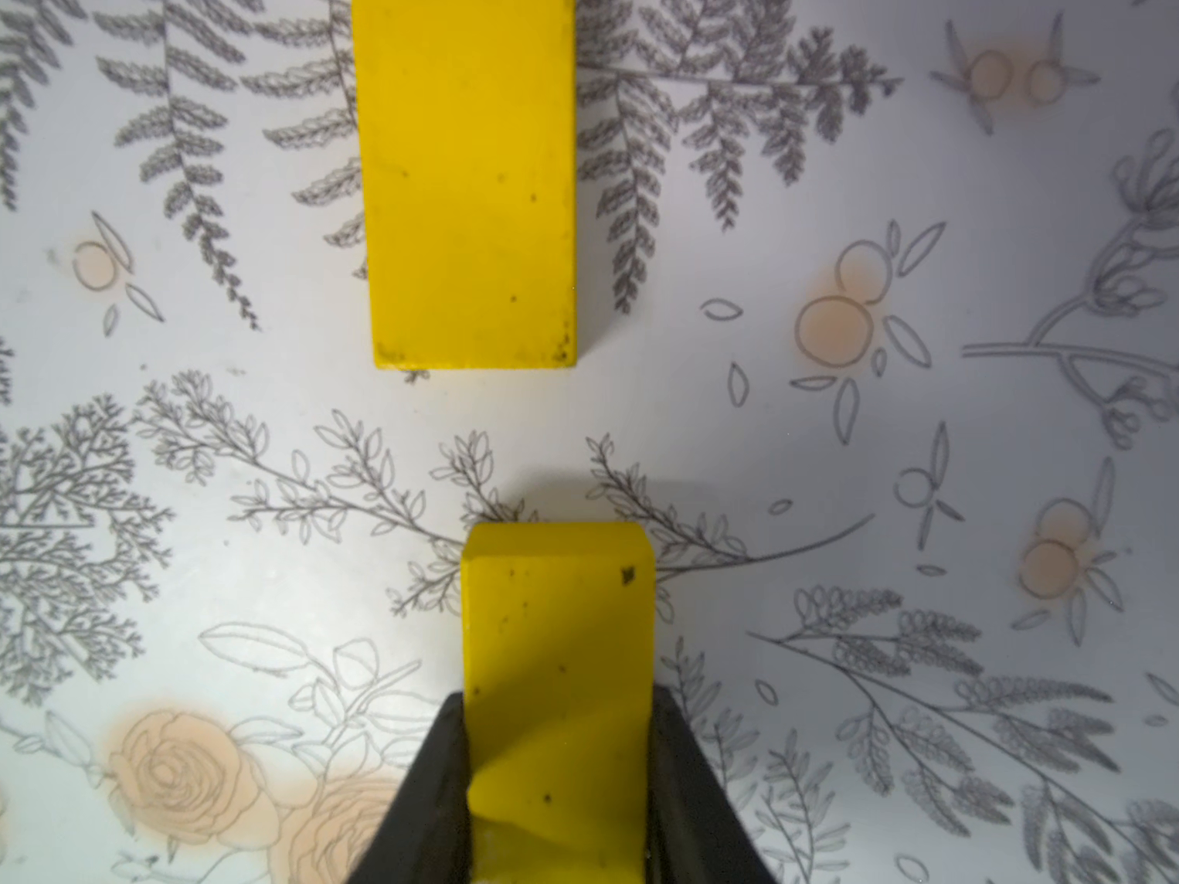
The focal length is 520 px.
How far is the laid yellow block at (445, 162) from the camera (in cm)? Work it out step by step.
Real span ≈ 3.0 cm
Edge pixels: (362, 163), (577, 162)
Span in the image = sqrt((577 - 362)^2 + (163 - 162)^2) = 215 px
Depth = focal length * real span / span in the image = 520 * 3.0 / 215 = 7.3 cm
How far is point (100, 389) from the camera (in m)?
0.093
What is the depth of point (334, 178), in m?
0.088
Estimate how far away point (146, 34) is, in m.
0.085
